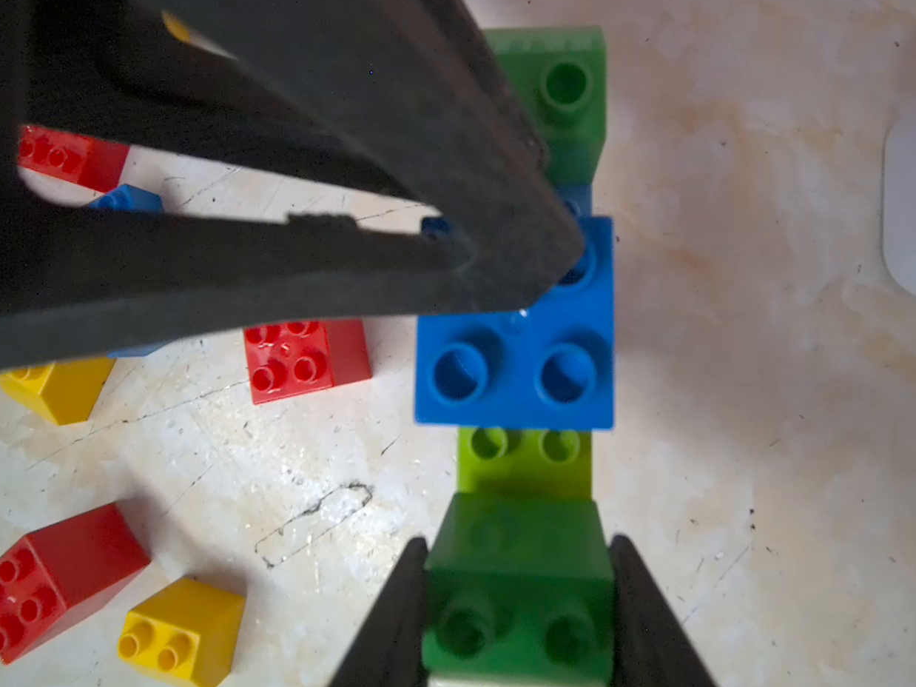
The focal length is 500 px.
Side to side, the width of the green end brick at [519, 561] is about 1.2 in.
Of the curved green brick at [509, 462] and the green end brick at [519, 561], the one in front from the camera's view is the green end brick.
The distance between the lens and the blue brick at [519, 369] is 3.1 in.
